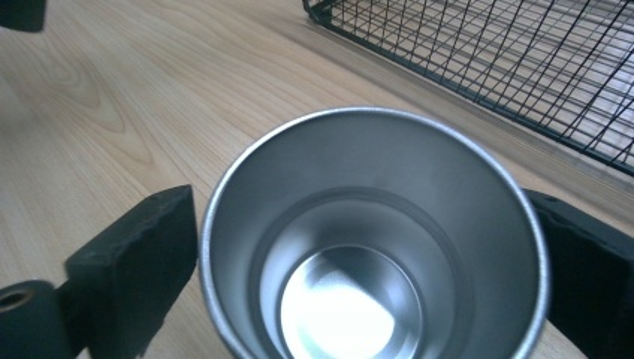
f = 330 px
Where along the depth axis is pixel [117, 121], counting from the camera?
Roughly 22.4 centimeters.
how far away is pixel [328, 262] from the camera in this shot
Roughly 12.0 centimeters.
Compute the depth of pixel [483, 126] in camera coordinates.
Roughly 20.4 centimeters.
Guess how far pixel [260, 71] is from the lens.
Roughly 25.0 centimeters.
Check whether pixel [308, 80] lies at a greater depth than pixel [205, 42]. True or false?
False.
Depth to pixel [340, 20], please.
Roughly 28.4 centimeters.
